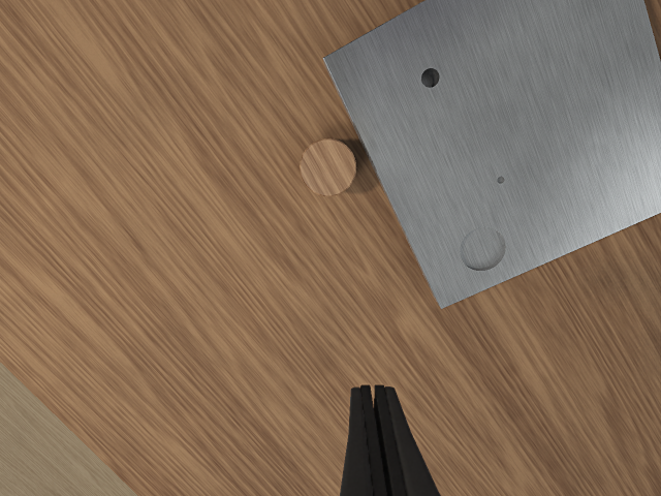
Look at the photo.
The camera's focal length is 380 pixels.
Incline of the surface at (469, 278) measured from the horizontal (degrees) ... 0
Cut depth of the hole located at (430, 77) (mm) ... 16
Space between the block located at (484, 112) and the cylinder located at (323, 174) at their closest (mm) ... 8
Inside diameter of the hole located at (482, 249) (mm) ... 28
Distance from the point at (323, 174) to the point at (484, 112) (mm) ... 98
